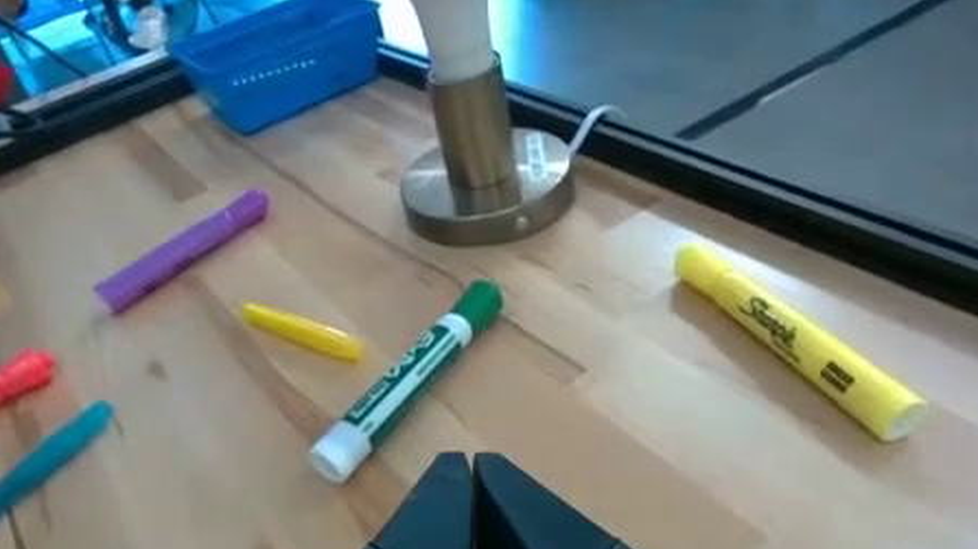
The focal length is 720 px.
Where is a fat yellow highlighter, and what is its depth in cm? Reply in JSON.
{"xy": [804, 346], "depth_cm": 26.7}
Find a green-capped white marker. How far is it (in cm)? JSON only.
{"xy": [408, 383], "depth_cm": 29.6}
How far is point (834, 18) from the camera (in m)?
2.505
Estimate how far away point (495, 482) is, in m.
0.093
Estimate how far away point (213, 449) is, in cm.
31.1
